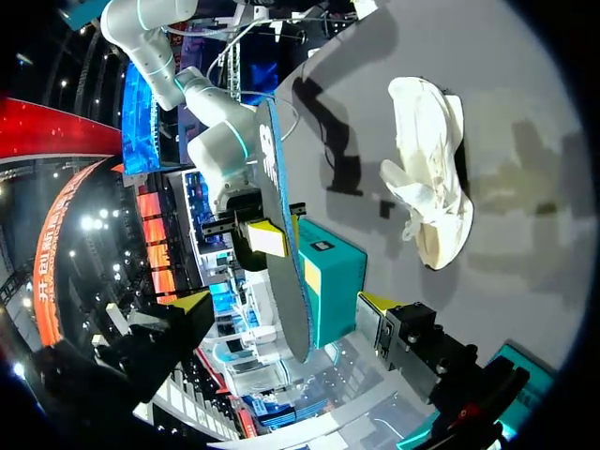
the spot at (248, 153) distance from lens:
36.3 cm
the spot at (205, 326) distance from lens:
8.9 cm
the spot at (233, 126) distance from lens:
33.2 cm
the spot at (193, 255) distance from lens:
601.8 cm
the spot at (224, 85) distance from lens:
183.2 cm
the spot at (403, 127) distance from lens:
22.5 cm
